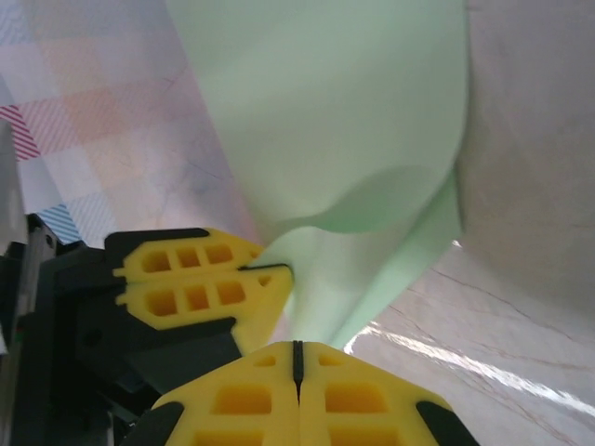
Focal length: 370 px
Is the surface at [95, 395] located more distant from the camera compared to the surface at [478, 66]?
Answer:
Yes
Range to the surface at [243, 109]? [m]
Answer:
Approx. 0.139 m
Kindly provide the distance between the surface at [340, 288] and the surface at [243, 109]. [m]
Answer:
Approx. 0.076 m
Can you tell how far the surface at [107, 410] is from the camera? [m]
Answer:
Approx. 0.129 m
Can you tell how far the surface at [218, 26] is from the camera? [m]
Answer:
Approx. 0.130 m
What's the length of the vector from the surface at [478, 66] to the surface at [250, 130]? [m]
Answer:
Approx. 0.086 m
